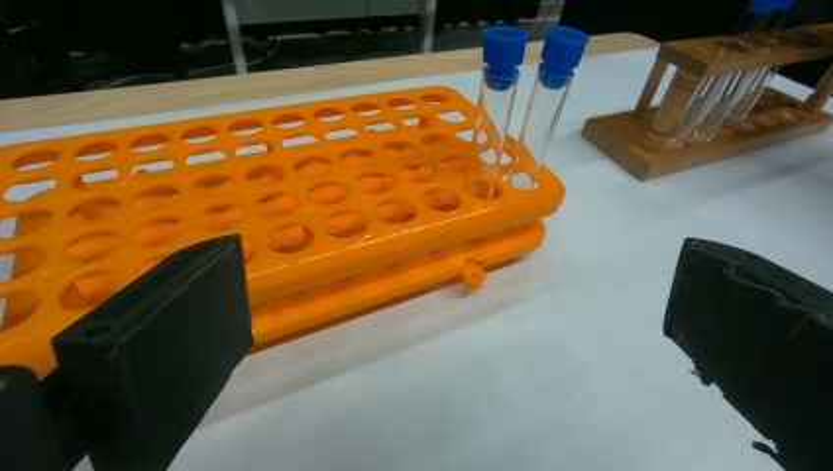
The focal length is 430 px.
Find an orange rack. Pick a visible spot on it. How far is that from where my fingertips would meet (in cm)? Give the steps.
Where the fingertips would meet: pixel (452, 264), depth ≈ 11.4 cm
Orange rack: pixel (244, 207), depth ≈ 17.8 cm
Ahead = object depth - fingertip depth = 17.8 - 11.4 = 6.4 cm
Right of the fingertips ≈ -8.1 cm
Down from the fingertips ≈ -2.0 cm
Total distance = sqrt(ahead^2 + right^2 + down^2) = sqrt(6.4^2 + (-8.1)^2 + (-2.0)^2) = 10.5 cm
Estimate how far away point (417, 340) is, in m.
0.20
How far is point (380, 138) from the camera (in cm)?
22.6
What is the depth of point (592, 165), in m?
0.31
